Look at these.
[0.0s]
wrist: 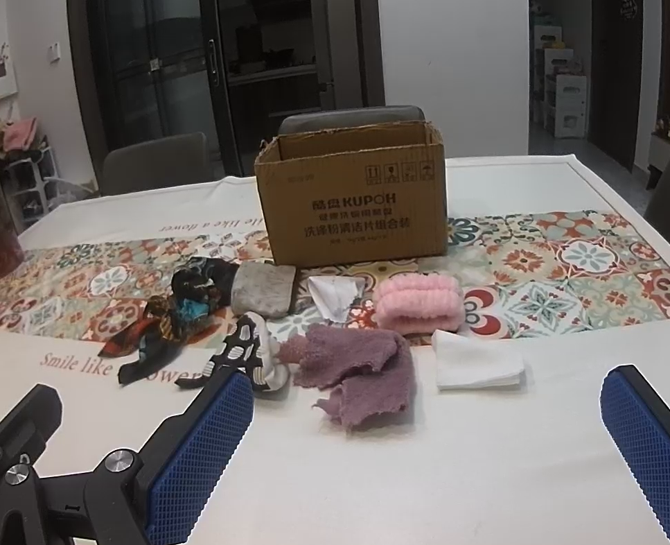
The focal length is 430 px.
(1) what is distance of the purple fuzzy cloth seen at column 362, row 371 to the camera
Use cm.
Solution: 37.1cm
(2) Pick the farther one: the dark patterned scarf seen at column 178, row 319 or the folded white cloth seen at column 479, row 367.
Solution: the dark patterned scarf
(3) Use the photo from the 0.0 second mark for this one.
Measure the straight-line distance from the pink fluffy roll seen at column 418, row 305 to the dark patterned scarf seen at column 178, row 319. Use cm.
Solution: 27.5cm
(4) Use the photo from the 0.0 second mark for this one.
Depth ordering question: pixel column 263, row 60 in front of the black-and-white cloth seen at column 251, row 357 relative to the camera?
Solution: no
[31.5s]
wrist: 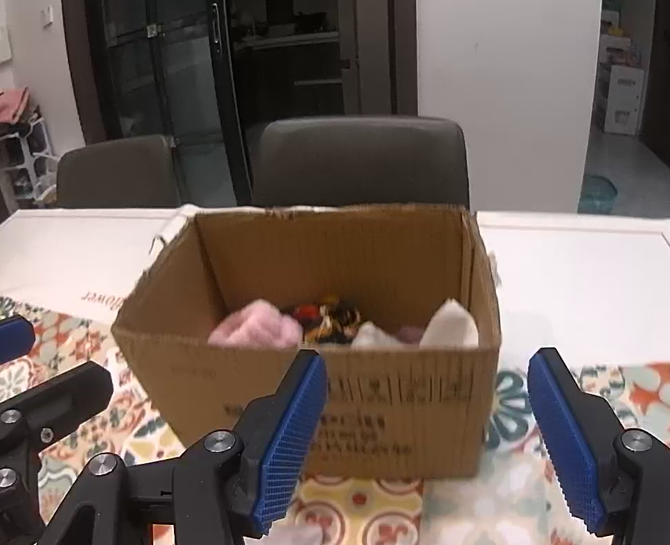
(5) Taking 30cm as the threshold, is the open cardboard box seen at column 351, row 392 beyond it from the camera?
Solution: no
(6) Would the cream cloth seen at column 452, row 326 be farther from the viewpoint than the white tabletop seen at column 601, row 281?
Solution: no
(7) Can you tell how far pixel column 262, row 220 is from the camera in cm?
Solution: 34.2cm
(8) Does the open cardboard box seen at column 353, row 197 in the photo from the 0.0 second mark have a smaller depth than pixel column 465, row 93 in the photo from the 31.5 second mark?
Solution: yes
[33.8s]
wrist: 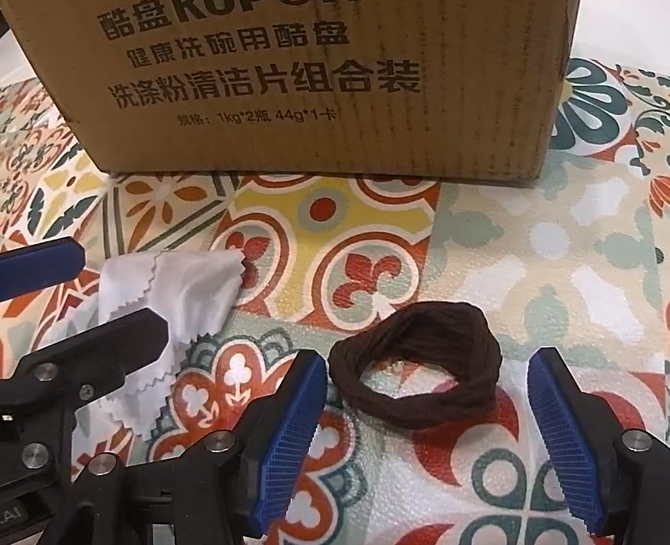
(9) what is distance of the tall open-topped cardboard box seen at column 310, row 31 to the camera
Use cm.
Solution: 11.7cm
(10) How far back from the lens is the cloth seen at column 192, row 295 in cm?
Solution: 14.9cm
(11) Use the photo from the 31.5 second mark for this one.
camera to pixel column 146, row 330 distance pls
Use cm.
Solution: 27.8cm
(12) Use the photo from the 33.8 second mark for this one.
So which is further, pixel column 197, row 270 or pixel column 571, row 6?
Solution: pixel column 197, row 270
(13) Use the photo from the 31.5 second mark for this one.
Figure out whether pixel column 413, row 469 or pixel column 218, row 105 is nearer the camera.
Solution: pixel column 413, row 469
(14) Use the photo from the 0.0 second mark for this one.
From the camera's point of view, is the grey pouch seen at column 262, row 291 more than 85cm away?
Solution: no
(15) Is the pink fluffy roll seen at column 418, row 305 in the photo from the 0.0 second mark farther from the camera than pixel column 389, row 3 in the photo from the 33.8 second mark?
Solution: yes
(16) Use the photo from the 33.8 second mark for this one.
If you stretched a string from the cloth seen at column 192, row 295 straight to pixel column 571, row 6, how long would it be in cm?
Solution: 15.3cm
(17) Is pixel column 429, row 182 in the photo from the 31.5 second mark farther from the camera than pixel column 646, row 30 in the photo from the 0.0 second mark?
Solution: no
